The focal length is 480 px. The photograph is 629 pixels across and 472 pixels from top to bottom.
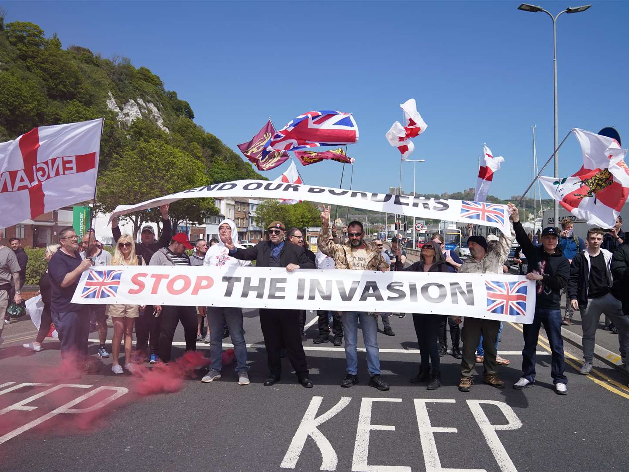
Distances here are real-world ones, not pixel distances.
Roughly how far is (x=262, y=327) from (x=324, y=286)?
0.98 meters

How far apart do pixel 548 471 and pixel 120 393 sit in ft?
14.6

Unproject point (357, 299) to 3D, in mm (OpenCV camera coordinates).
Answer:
(541, 789, 5987)

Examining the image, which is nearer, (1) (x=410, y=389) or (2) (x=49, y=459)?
(2) (x=49, y=459)

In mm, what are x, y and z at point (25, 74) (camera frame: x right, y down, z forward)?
(-39587, -22074, 64169)

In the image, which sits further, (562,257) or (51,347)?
(51,347)

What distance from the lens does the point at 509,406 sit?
534 centimetres

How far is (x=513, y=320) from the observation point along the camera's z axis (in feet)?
19.1

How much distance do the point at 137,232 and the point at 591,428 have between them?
148 ft

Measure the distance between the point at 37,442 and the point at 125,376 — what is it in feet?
7.10

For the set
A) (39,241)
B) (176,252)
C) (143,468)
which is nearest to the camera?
(143,468)

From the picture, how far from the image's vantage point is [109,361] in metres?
7.15

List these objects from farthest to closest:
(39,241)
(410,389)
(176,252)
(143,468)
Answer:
1. (39,241)
2. (176,252)
3. (410,389)
4. (143,468)

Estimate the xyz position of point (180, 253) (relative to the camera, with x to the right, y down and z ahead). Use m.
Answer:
(-1.98, 0.25, 6.99)

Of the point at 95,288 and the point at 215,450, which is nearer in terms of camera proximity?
the point at 215,450

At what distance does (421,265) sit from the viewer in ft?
21.1

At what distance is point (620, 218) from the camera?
9.56 metres

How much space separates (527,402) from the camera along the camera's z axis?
5460 millimetres

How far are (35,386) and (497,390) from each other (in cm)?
569

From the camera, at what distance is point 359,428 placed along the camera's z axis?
15.2 ft

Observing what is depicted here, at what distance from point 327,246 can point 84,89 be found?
7643 centimetres

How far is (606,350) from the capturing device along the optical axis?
763 cm

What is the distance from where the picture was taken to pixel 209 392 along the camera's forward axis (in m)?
5.68
